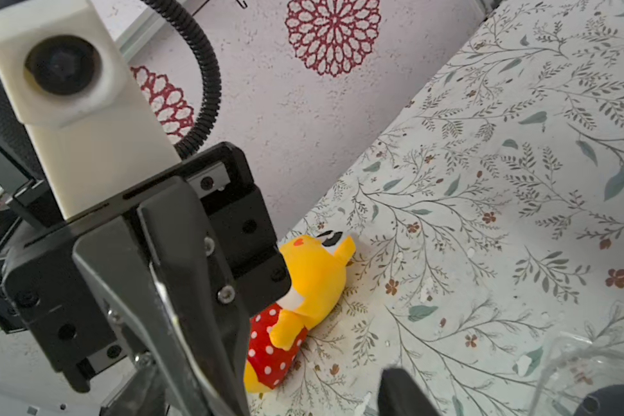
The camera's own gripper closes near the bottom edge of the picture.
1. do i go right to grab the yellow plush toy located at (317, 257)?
yes
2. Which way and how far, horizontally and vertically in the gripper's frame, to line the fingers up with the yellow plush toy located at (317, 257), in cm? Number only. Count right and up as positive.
5.0, -24.0
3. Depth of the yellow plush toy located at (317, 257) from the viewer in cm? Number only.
50.0
